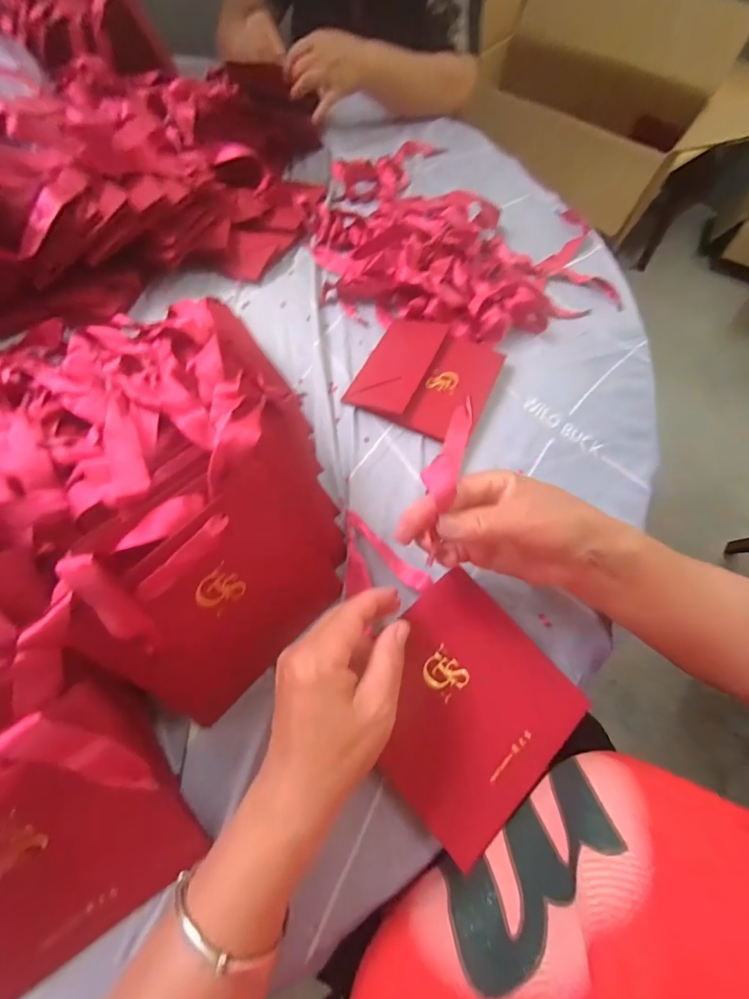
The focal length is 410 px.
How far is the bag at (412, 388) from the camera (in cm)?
43.5
